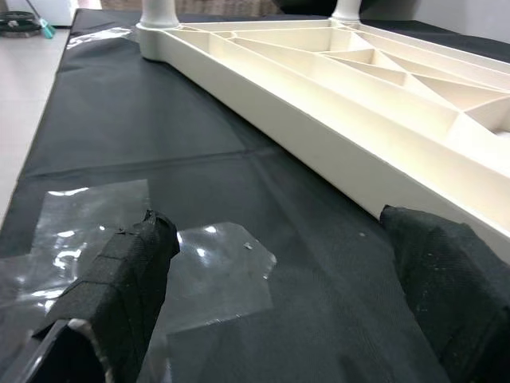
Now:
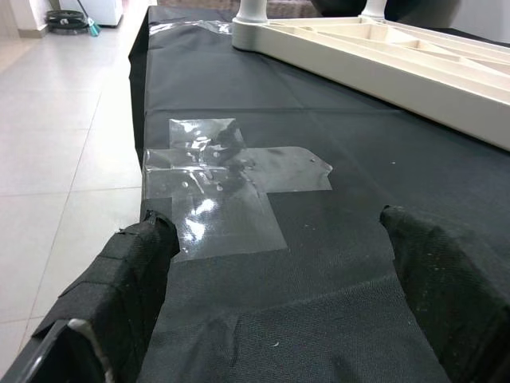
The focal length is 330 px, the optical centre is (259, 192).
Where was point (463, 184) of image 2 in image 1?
hidden
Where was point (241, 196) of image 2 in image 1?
hidden
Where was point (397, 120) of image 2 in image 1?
hidden
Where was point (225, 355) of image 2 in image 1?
out of view
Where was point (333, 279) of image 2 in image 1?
out of view
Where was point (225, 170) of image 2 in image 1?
hidden
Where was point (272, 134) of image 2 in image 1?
[195, 202]
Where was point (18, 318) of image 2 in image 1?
out of view
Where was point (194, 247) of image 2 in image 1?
out of view
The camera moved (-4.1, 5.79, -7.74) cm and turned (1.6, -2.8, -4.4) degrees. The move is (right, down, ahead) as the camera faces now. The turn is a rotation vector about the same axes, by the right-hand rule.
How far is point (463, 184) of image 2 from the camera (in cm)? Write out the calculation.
Match in image 1: hidden, so can't triangulate
Estimated depth ≈ 24.6 cm
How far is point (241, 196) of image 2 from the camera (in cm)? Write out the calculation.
Match in image 1: hidden, so can't triangulate
Estimated depth ≈ 20.5 cm
